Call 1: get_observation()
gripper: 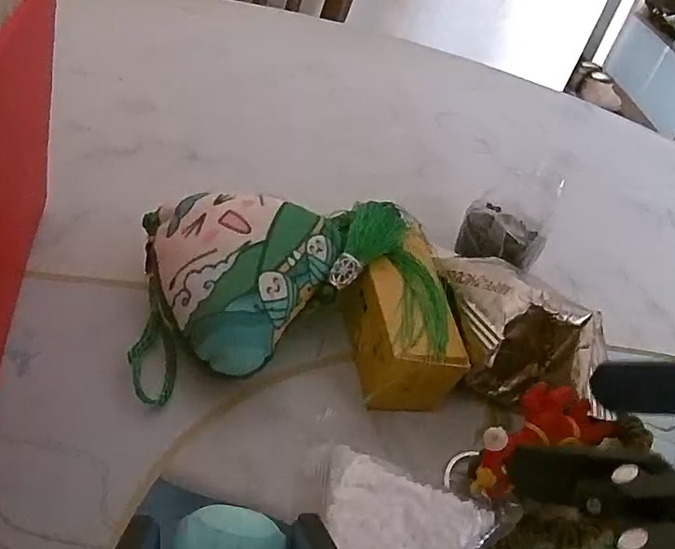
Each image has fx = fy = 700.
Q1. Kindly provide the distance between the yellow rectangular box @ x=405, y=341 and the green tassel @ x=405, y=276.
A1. approx 31 mm

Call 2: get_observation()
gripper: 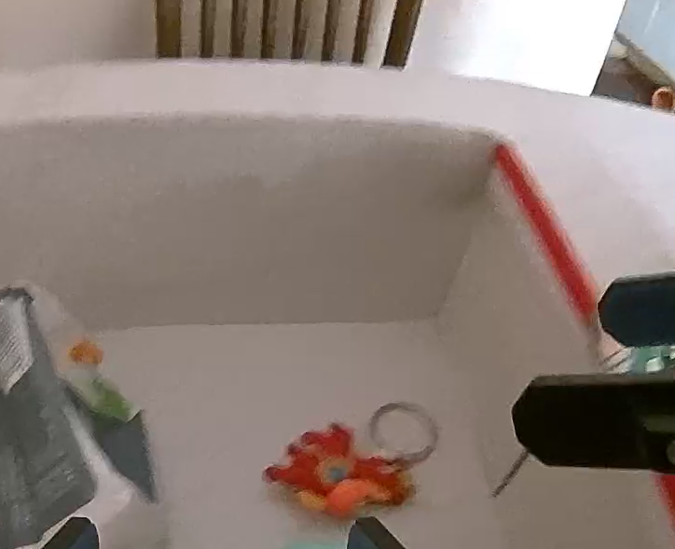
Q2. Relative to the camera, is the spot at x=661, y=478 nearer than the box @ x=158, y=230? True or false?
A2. True

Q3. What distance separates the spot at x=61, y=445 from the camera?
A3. 188 mm, roughly.

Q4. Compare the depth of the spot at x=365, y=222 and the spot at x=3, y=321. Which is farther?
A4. The spot at x=365, y=222 lies farther out.

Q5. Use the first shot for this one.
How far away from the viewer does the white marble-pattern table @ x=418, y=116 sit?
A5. Approximately 426 mm.

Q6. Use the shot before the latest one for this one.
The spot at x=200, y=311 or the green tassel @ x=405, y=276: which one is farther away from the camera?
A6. Looks like the green tassel @ x=405, y=276.

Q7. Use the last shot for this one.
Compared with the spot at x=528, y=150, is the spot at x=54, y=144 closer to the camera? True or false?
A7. True

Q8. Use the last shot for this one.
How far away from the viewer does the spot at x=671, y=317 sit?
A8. Approximately 162 mm.

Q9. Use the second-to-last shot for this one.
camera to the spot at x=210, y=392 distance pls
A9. The spot at x=210, y=392 sits about 232 mm away.

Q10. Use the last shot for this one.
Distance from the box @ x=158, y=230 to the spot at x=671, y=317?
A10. Roughly 191 mm in a straight line.

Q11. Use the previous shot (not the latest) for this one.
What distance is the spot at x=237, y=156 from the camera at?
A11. 338 mm.

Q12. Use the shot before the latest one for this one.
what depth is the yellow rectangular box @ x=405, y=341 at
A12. Depth: 236 mm.

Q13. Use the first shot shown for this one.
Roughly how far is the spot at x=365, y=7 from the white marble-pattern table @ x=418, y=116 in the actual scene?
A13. Estimated: 836 mm.

